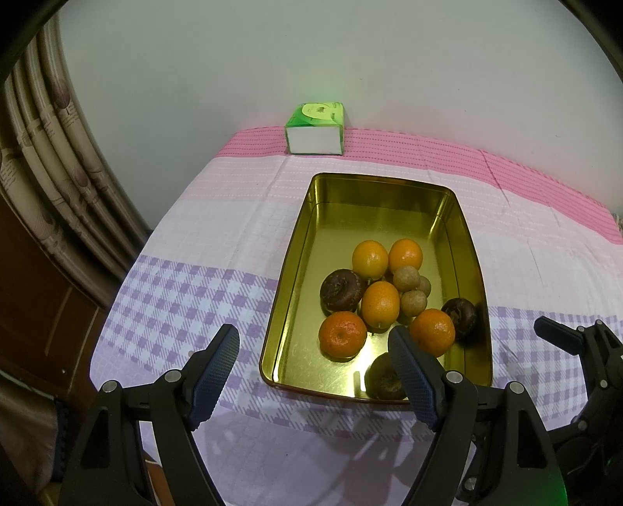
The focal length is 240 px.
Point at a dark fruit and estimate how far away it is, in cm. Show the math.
Position in the image: (342, 289)
Endpoints: (322, 283), (359, 301)
Span in pixels = sqrt((359 - 322)^2 + (301 - 283)^2) = 41 px
True span ≈ 3.7 cm
Distance from the camera = focal length * true span / span in pixels = 240 * 3.7 / 41 = 21.7 cm
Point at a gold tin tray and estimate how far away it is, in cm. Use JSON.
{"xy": [347, 209], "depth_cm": 29.7}
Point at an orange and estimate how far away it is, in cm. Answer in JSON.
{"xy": [431, 329], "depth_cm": 16.7}
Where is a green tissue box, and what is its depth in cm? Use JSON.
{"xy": [314, 130], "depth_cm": 35.3}
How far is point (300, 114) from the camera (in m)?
0.367
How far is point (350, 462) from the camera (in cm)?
14.1
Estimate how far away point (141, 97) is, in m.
0.412
